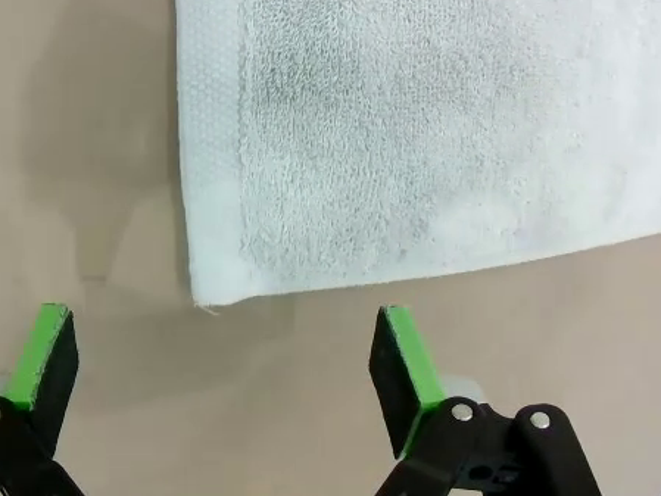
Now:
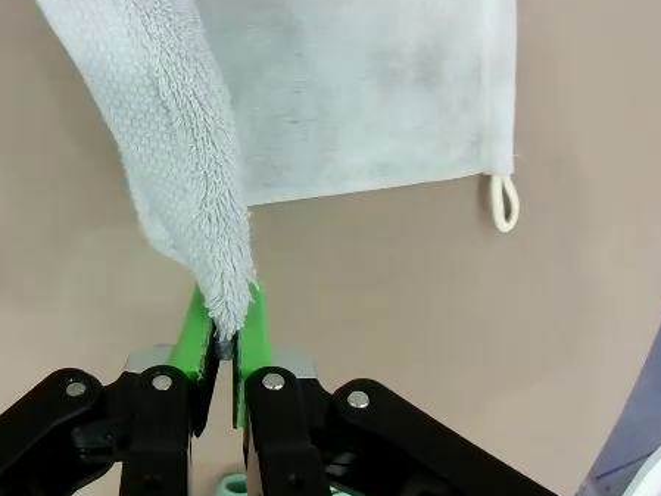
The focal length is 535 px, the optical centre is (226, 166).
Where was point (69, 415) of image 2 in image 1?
on the gripper
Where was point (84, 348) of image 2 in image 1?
[188, 466]
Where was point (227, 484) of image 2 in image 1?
out of view
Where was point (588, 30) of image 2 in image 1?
out of view
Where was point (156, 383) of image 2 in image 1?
on the gripper
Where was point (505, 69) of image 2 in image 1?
out of view
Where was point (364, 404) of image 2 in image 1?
on the gripper
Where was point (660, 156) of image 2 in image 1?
out of view
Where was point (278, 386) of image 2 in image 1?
on the gripper
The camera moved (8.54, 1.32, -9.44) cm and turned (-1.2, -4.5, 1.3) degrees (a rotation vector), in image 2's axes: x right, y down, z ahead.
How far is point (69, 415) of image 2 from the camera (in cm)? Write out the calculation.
Same point in image 1: it moves with the camera, so can't triangulate
Estimated depth ≈ 8.9 cm
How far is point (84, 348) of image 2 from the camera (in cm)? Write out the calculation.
Same point in image 1: (188, 466)
Lens distortion: too large to triangulate
Estimated depth ≈ 29.2 cm
